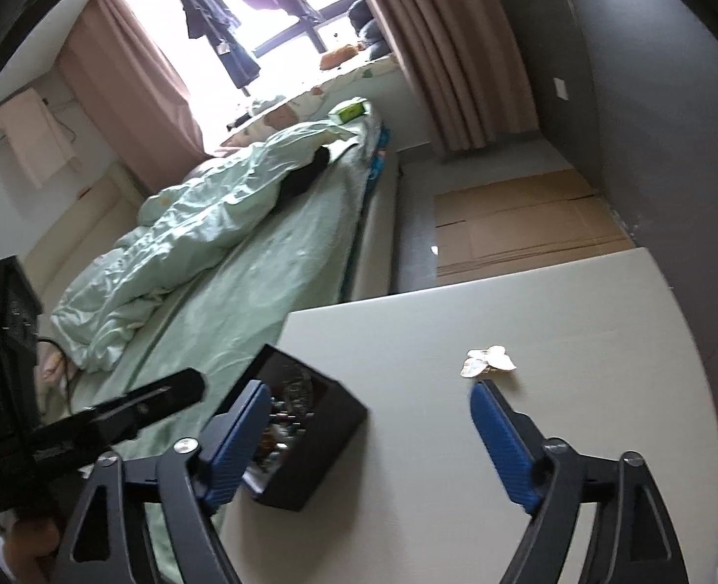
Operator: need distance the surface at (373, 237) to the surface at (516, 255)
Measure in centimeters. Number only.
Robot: 45.1
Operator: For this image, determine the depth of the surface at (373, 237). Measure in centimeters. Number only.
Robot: 81.7
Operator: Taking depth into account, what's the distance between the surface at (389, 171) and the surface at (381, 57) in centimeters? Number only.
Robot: 70.6
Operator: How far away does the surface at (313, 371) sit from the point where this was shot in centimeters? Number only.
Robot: 23.5
